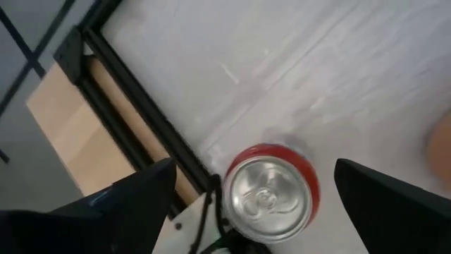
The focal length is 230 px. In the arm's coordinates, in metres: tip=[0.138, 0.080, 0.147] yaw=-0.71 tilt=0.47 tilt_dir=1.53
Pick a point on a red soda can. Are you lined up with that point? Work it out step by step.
Red soda can: pixel (271, 196)
Going straight down, the gripper lands at: (262, 159)
Gap right in the picture: about 0.006 m
Gap up in the picture: about -0.022 m
Picture right, in the arm's axes = (cos(yaw), sin(yaw)) = (cos(-0.71), sin(-0.71)) = (0.758, -0.652)
Picture up, in the arm's axes = (-sin(yaw), cos(yaw)) = (0.652, 0.758)
Move = gap right * picture right + gap up * picture up = 0.006 * (0.758, -0.652) + (-0.022) * (0.652, 0.758) = (-0.010, -0.021) m
Goal = tip + move = (0.138, 0.080) + (-0.010, -0.021) = (0.128, 0.059) m
Length of the move = sqrt((-0.010)^2 + (-0.021)^2) = 0.023 m
Lined up (within 0.02 m)? 0.023 >= 0.02, so no
